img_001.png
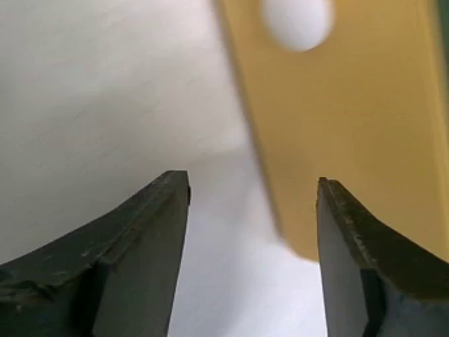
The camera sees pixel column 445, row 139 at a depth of 13.0 centimetres.
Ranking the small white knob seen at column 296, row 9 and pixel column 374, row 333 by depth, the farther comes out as the small white knob seen at column 296, row 9.
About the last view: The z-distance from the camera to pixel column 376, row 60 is 13.2 centimetres.
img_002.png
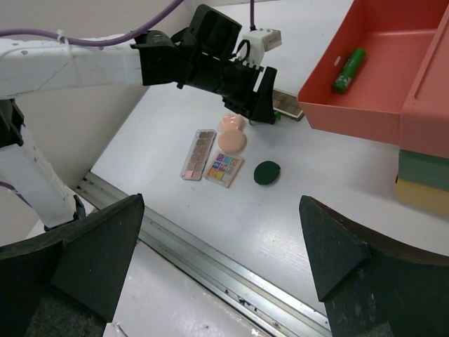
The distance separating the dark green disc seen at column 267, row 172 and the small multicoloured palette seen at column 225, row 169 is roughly 9.8 centimetres.
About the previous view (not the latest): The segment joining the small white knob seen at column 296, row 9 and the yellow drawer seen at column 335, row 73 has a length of 2.1 centimetres.
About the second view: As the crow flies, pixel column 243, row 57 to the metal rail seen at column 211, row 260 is 36.1 centimetres.
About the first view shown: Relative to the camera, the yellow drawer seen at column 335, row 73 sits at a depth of 14.4 centimetres.
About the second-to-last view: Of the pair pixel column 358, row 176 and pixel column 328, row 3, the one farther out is pixel column 358, row 176.
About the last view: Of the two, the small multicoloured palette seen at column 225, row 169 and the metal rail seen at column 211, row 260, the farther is the small multicoloured palette.
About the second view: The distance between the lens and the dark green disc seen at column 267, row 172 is 53.3 centimetres.
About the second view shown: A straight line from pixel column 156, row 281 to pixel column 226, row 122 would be 36.5 centimetres long.
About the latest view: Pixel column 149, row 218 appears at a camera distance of 62.1 centimetres.
